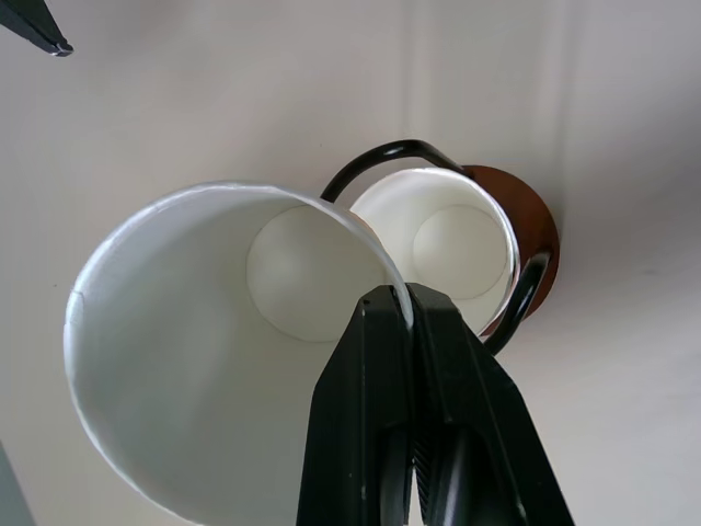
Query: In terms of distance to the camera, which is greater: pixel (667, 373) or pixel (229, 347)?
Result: pixel (667, 373)
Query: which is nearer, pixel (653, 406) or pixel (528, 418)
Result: pixel (528, 418)
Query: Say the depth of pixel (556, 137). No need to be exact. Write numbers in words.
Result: two hundred forty-five millimetres
